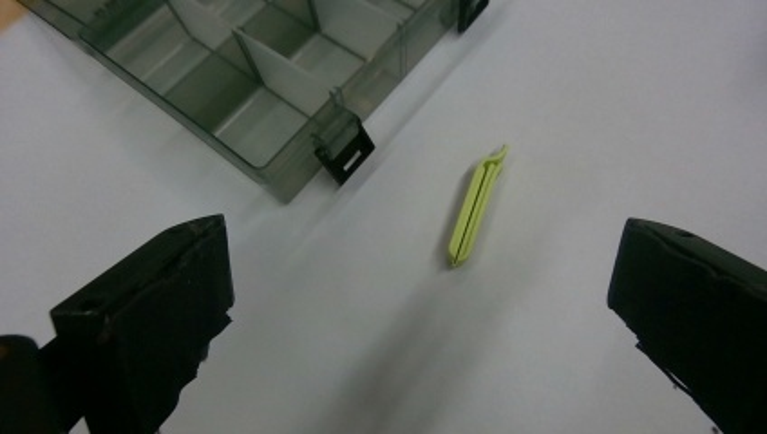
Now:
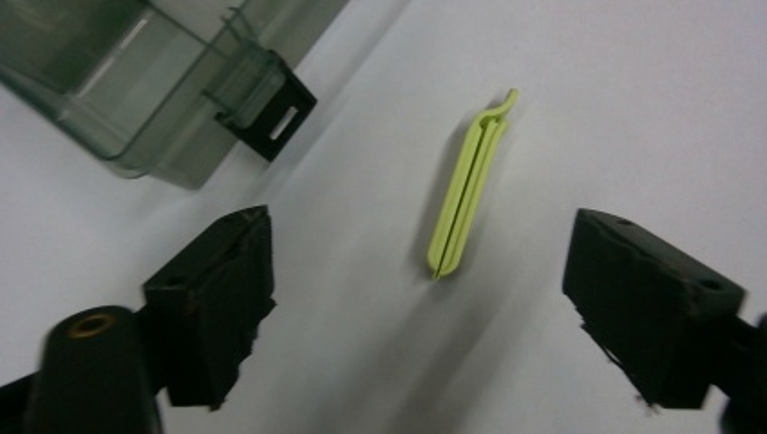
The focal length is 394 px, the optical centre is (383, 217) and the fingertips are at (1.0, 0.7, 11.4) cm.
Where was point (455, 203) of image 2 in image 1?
[467, 214]
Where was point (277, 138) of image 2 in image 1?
[347, 170]
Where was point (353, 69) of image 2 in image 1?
[399, 129]
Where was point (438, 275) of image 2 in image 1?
[456, 262]
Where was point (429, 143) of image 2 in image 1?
[449, 179]
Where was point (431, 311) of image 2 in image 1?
[448, 294]
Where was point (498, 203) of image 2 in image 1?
[496, 220]
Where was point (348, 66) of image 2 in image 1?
[395, 127]
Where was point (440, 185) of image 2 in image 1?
[457, 205]
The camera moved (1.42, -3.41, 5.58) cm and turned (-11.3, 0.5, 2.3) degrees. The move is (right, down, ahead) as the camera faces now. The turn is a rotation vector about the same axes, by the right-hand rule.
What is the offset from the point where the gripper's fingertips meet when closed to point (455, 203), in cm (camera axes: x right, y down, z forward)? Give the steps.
Match in image 1: (467, 214)
Lens distortion: small
With the camera's turn undone = (467, 214) rotated by (11.3, -0.5, -2.3) degrees = (463, 132)
Shift in y = 132 - 203 = -71 px
Pixels from centre = 132 - 217 = -85 px
Depth = (focal length * move down - pixels from centre * move ahead) / shift = (394 * (-3.41) - (-85) * 5.58) / (-71) = (-1343.54 - (-474.3)) / (-71) = -869.24 / (-71) = 12.2 cm
Right of the camera = (x - centre x) * depth / focal length = (455 - 383) * 12.2 / 394 = 2.2 cm
Down from the camera = (y - centre y) * depth / focal length = (203 - 217) * 12.2 / 394 = -0.4 cm
Offset = (right, down, depth) - fingertips = (2.2, -0.4, 12.2) - (1.0, 0.7, 11.4) = (1.2, -1.1, 0.8) cm
Would the fingertips close on that exact spot? maybe
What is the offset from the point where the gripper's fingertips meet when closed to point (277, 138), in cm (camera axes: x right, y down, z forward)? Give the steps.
Match in image 1: (347, 170)
Lens distortion: small
With the camera's turn undone = (347, 170) rotated by (11.3, -0.5, -2.3) degrees = (338, 90)
Shift in x = 338 - 277 = 61 px
Pixels from centre = 338 - 383 = -45 px
Depth = (focal length * move right - pixels from centre * move ahead) / shift = (394 * 1.42 - (-45) * 5.58) / 61 = (559.48 - (-251.1)) / 61 = 810.58 / 61 = 13.3 cm
Right of the camera = (x - centre x) * depth / focal length = (277 - 383) * 13.3 / 394 = -3.6 cm
Down from the camera = (y - centre y) * depth / focal length = (138 - 217) * 13.3 / 394 = -2.7 cm
Offset = (right, down, depth) - fingertips = (-3.6, -2.7, 13.3) - (1.0, 0.7, 11.4) = (-4.6, -3.4, 1.9) cm
Would the fingertips close on that exact spot? no
